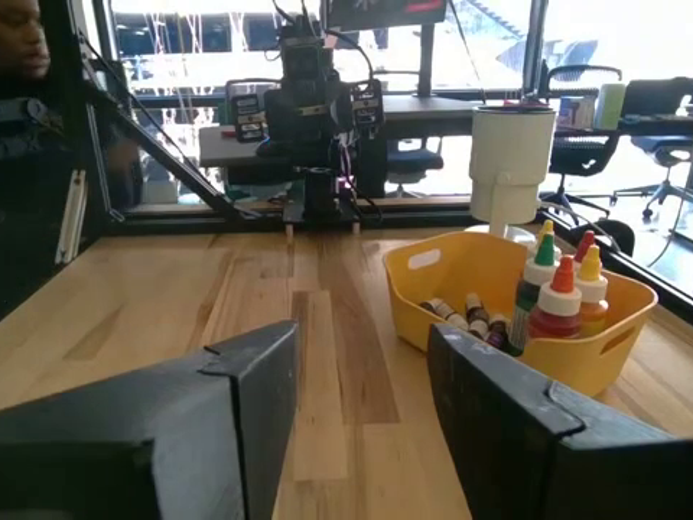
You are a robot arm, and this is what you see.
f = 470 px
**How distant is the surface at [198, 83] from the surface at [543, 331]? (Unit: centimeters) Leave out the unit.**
352.3

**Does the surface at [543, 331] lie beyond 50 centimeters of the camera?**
no

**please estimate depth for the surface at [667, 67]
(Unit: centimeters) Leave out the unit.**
339.1

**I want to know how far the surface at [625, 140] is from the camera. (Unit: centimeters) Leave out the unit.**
272.3

